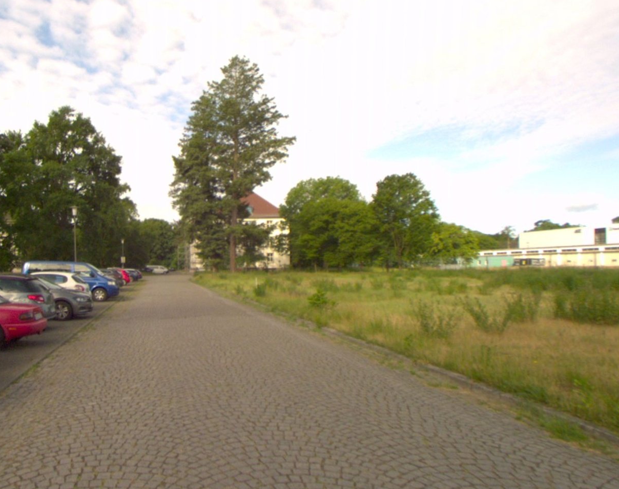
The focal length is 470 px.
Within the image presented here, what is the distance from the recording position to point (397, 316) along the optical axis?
14.0 metres

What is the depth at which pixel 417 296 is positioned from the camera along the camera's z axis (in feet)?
69.7

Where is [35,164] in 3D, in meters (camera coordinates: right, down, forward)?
(-40.00, -12.27, 61.45)

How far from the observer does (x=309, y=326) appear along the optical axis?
41.9ft

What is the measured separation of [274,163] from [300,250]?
16170mm

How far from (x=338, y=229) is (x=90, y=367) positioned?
68.0m

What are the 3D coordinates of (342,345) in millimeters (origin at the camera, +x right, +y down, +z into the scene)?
(575, 2100, 10200)

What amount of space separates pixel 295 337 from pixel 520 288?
16.6 meters

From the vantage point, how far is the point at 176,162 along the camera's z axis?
61.5m

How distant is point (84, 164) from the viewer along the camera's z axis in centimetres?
6305

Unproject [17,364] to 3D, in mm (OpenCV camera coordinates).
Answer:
(-5147, 2137, 7205)

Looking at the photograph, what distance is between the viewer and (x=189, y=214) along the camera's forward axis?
205 ft

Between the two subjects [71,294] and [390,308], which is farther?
[390,308]

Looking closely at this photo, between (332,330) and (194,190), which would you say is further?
(194,190)

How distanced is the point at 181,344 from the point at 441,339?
4.94 meters

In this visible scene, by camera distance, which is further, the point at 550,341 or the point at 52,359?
the point at 550,341

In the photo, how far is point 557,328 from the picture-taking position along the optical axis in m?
11.9

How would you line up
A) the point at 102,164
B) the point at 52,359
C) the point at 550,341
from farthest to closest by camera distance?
the point at 102,164, the point at 550,341, the point at 52,359

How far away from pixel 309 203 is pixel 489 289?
4848 centimetres

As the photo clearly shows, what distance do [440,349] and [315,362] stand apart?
213cm

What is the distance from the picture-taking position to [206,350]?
8567 millimetres

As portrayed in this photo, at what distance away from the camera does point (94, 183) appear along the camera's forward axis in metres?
63.4

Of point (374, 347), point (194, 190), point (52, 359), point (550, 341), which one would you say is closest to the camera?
point (52, 359)
